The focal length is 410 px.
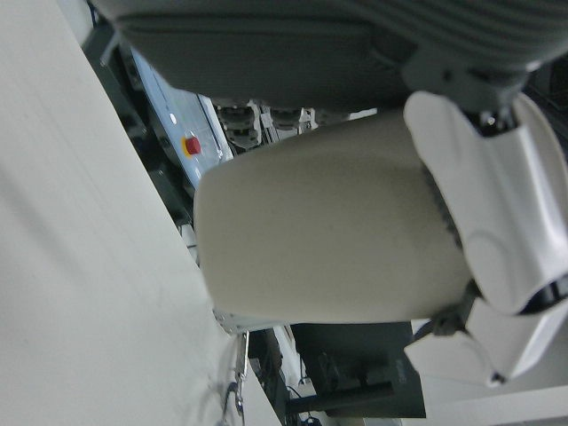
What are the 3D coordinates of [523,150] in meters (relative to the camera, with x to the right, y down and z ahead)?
(0.041, -0.011, 0.071)

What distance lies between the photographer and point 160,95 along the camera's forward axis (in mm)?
608

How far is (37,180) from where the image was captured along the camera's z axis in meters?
0.354

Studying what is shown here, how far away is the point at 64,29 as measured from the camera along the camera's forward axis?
17.10 inches

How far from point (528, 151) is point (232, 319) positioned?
2.102 ft

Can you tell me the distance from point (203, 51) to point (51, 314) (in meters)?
0.332

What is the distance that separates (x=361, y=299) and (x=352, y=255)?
1.3 centimetres

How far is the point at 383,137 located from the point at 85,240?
1.205 feet

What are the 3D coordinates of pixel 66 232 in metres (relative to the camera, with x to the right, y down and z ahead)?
(-0.200, 0.020, 0.375)

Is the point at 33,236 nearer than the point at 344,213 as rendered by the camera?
No

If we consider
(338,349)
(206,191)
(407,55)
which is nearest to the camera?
(407,55)

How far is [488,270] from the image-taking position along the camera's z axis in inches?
3.11

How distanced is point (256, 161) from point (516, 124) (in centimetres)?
7.3

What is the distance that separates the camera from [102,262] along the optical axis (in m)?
0.417

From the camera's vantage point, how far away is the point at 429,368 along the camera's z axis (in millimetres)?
114

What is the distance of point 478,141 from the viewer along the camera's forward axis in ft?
0.236

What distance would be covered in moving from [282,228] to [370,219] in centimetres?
2.5

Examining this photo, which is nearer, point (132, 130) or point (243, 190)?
point (243, 190)

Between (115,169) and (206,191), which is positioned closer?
(206,191)

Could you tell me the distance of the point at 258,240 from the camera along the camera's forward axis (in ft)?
0.395

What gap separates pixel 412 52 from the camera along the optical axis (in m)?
0.073

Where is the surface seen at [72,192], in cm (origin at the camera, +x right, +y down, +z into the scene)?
(-20.6, -1.9, 39.6)

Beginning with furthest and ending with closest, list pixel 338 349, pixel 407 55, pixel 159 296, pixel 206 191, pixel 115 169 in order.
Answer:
pixel 338 349, pixel 159 296, pixel 115 169, pixel 206 191, pixel 407 55
